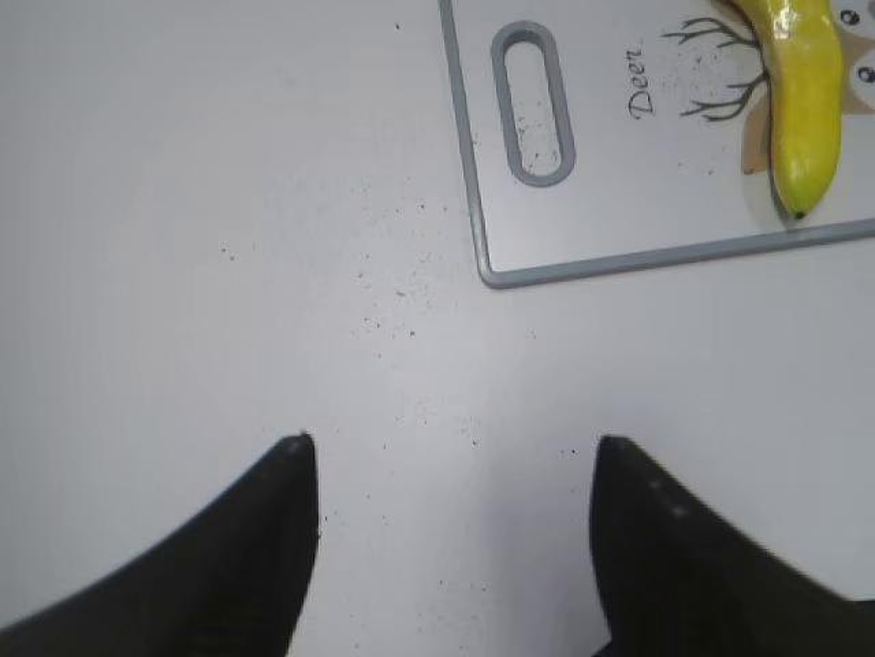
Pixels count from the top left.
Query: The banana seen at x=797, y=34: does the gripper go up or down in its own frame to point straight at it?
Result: up
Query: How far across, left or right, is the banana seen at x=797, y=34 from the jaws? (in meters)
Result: right: 0.190
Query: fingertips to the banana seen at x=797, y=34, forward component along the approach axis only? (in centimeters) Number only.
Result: 29.7
